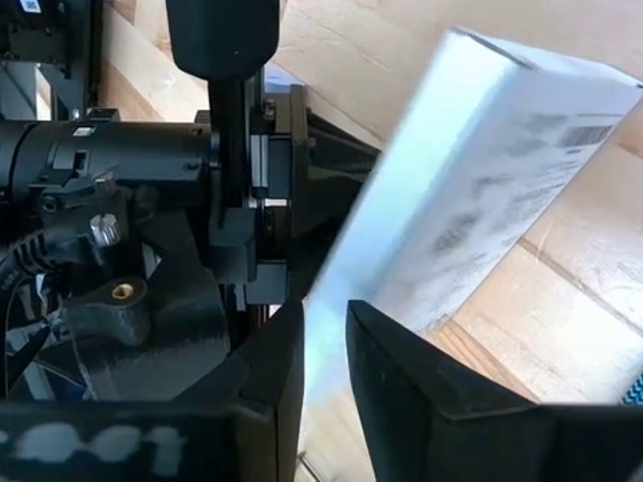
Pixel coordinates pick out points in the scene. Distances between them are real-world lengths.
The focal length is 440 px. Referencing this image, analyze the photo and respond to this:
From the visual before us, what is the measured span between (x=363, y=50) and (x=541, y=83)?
0.384 feet

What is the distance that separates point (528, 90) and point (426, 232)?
0.03m

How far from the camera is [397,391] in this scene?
0.07m

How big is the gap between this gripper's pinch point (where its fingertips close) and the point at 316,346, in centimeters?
1.6

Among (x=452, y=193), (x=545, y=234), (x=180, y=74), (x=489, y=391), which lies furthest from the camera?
(x=180, y=74)

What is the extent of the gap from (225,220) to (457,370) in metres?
0.08

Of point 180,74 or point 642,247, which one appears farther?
point 180,74

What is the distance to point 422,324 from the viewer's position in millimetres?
166

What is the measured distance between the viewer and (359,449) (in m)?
0.25

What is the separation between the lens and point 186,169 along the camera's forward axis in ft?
0.41

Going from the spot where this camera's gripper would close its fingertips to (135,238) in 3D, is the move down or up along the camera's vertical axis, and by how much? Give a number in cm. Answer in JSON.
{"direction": "up", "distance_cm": 2.1}

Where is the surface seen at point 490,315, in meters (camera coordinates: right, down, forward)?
(0.066, 0.029, 0.174)

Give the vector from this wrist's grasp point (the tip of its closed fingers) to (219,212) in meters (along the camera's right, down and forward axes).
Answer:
(-0.032, -0.029, 0.017)

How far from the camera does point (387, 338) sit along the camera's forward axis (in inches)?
3.27

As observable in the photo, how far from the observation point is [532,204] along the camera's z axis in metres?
0.14

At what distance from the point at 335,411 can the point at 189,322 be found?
0.18 metres

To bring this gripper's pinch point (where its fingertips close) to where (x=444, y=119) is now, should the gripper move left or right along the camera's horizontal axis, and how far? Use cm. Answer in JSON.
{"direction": "right", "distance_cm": 2.1}

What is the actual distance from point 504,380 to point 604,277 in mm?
57

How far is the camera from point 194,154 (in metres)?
0.13

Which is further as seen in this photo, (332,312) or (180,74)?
(180,74)

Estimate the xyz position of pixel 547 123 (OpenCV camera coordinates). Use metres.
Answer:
(0.048, -0.025, 0.097)

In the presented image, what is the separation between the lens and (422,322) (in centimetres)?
16.2

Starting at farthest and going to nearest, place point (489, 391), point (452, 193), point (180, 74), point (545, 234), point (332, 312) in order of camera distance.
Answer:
point (180, 74) > point (545, 234) > point (332, 312) > point (452, 193) > point (489, 391)

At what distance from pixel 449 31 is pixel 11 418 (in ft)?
0.56

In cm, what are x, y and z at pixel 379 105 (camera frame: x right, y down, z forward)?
(2.4, -5.7, 18.5)

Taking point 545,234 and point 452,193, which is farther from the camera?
point 545,234

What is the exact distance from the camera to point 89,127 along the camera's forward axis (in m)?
0.14
